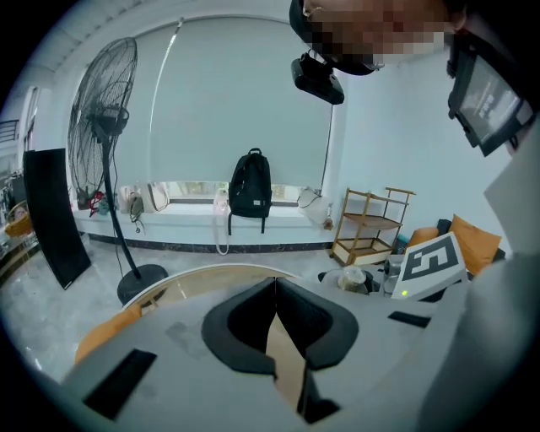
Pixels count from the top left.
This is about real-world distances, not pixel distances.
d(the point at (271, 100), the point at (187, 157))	32.4 inches
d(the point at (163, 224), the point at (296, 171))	48.2 inches
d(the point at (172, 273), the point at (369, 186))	73.7 inches
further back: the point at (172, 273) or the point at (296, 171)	the point at (296, 171)
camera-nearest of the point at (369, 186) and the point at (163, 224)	the point at (163, 224)
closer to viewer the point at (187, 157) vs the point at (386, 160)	the point at (187, 157)
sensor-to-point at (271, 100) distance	32.5 inches
